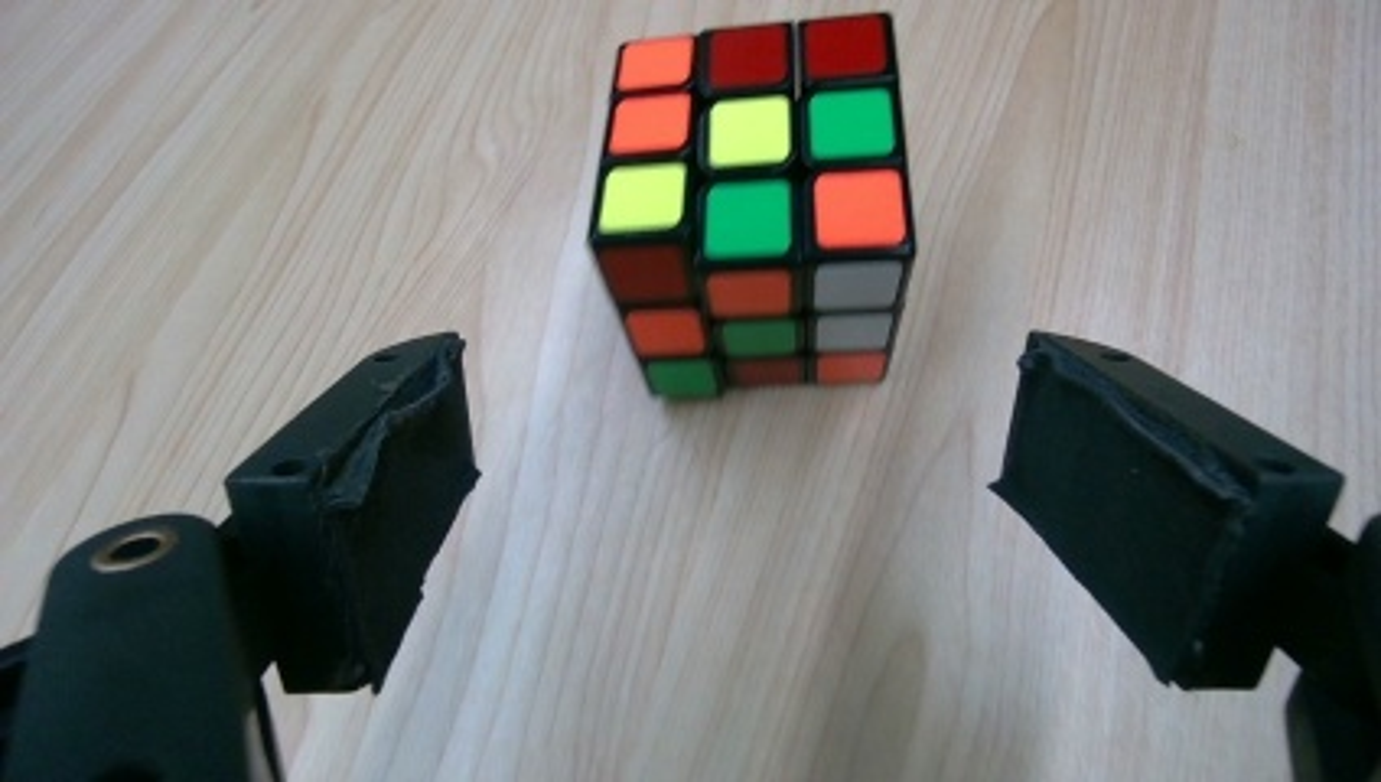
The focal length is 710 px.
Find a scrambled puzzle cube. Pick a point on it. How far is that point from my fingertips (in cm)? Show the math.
Where the fingertips would meet: at (753, 404), depth ≈ 11.2 cm
Scrambled puzzle cube: at (750, 219), depth ≈ 12.5 cm
Forward = object depth − fingertip depth = 12.5 − 11.2 = 1.3 cm
Right of the fingertips ≈ 0.1 cm
Down from the fingertips ≈ -3.2 cm
Straight-line distance = √(forward² + right² + down²) = √(1.3² + 0.1² + (-3.2)²) = 3.5 cm
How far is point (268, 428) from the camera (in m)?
0.19
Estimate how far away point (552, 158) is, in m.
0.22
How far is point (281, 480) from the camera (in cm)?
6.7
